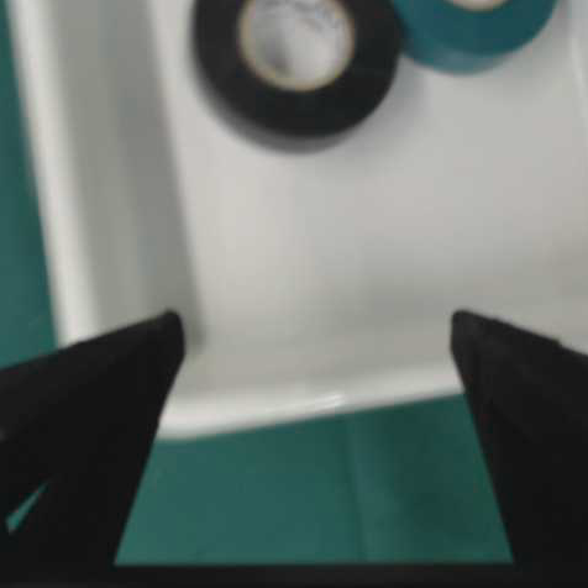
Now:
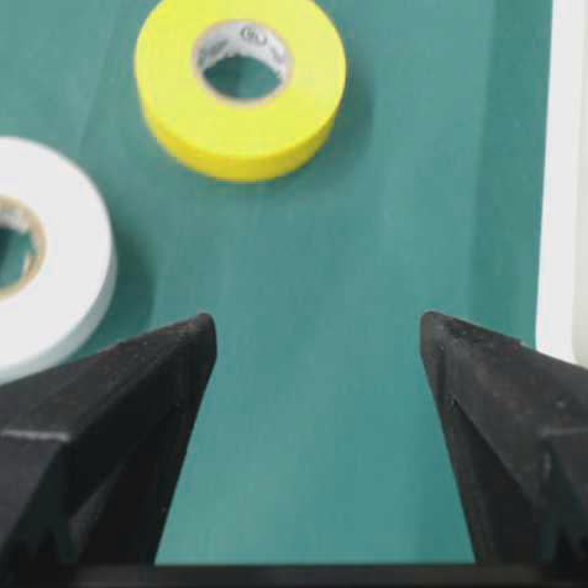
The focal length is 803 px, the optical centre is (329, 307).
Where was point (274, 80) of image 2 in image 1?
out of view
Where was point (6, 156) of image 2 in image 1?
out of view
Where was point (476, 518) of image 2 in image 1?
on the gripper
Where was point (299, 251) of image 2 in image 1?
out of view
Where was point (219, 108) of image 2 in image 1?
out of view
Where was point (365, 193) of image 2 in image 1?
out of view
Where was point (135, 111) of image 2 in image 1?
out of view
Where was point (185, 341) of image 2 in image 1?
on the gripper
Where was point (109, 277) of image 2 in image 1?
out of view
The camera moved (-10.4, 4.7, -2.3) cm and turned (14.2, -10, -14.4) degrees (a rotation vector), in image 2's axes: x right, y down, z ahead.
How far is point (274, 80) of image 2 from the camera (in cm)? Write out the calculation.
Same point in image 1: out of view, so can't triangulate
Depth ≈ 30.8 cm
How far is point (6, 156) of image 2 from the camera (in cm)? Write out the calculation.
Same point in image 1: out of view, so can't triangulate
Depth ≈ 26.4 cm
